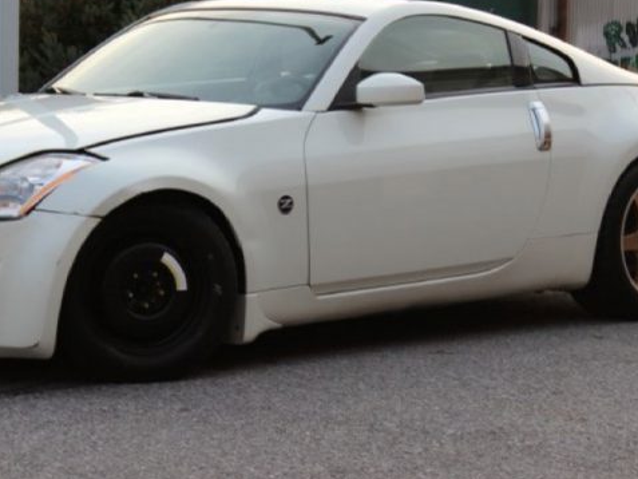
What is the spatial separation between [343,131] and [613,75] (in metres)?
1.73

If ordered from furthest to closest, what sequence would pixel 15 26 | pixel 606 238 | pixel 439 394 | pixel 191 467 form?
pixel 15 26 → pixel 606 238 → pixel 439 394 → pixel 191 467

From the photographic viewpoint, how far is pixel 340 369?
7.30 metres

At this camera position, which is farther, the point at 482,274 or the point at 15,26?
the point at 15,26

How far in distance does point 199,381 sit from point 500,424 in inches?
47.1

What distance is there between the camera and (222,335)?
7.07 meters

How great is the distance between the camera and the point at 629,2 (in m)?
37.2

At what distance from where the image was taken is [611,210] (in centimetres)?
831

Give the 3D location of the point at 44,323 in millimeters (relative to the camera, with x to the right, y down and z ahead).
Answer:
(-948, 290, 6568)

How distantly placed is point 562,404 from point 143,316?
1520 millimetres

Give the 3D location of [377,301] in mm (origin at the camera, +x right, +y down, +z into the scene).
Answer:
(233, 247, 7589)

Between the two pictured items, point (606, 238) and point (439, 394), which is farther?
point (606, 238)

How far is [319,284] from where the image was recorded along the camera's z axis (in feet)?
24.1

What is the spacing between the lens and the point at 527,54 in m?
8.28

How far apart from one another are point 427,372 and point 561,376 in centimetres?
50

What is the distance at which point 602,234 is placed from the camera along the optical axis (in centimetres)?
828

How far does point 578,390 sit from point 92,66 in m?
2.57

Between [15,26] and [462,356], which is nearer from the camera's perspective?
[462,356]

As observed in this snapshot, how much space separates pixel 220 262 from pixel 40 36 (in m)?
11.3

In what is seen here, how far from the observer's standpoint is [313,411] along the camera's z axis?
655 cm

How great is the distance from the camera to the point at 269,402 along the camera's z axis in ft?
21.9

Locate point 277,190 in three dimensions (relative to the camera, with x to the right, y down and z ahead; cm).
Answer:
(-16, -18, 715)

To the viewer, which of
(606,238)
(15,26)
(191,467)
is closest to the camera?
(191,467)
